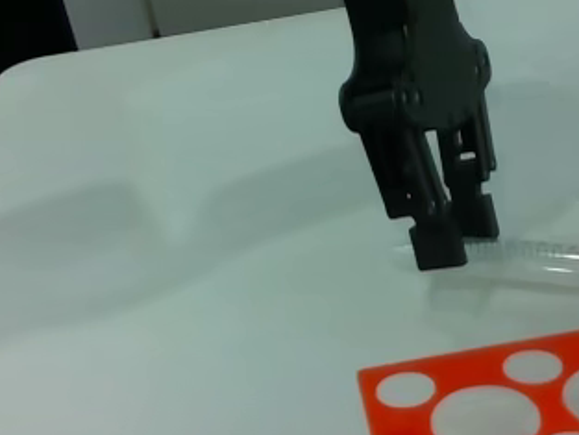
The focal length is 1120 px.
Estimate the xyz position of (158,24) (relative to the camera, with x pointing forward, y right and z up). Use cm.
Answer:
(199.2, -23.0, 33.8)

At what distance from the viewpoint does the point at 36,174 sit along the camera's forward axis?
0.60m

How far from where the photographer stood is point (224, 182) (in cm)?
56.9

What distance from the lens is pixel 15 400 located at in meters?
0.44

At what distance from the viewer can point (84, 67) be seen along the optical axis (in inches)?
28.47

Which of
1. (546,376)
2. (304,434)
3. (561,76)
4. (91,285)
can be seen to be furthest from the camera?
(561,76)

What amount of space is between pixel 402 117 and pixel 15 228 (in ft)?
0.74

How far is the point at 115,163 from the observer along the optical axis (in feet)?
1.98

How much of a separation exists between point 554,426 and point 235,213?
0.27 m

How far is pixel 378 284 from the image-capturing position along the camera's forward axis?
475 millimetres

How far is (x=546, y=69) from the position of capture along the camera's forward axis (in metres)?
0.64

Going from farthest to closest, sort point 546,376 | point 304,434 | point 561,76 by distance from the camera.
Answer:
point 561,76 > point 304,434 > point 546,376

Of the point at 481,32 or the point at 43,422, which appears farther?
the point at 481,32

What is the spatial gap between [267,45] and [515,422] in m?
0.43

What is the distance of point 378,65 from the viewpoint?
42.4cm

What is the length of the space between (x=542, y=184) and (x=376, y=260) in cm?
9.7

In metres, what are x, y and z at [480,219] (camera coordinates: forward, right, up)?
(0.473, 0.081, -0.001)

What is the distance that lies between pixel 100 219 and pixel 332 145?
0.416 feet

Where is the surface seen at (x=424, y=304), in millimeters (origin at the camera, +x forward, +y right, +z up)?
(458, 56, -36)

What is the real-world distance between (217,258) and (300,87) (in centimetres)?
18.0

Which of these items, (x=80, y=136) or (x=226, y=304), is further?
(x=80, y=136)

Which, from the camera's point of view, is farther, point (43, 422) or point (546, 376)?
point (43, 422)

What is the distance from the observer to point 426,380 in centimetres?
32.4
